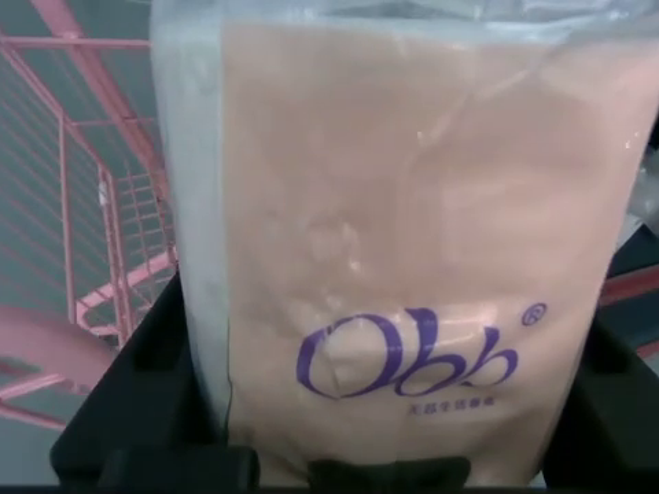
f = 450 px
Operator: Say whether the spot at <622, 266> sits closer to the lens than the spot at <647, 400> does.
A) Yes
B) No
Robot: B) No
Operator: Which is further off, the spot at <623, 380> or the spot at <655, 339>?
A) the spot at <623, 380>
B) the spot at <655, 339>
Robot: B) the spot at <655, 339>
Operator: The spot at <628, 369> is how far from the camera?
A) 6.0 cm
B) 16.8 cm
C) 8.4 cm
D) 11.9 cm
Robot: C) 8.4 cm
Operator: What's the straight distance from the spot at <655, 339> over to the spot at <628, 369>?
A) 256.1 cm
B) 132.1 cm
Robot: B) 132.1 cm
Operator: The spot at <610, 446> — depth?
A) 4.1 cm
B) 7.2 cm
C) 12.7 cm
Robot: B) 7.2 cm
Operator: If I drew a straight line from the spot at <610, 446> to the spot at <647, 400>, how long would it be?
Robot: 1.3 cm
